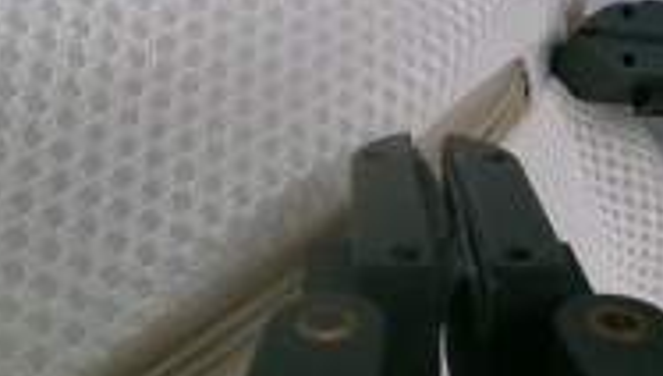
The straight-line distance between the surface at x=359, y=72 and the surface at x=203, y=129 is three centimetres.
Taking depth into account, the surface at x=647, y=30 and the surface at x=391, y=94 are eight centimetres apart.
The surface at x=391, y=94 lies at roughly thirteen centimetres from the camera.
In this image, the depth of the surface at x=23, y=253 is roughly ten centimetres.
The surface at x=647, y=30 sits seventeen centimetres from the camera.
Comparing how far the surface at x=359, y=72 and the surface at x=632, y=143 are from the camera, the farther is the surface at x=632, y=143.
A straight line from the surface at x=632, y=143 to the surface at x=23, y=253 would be fifteen centimetres long.
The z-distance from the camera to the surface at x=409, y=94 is thirteen centimetres.
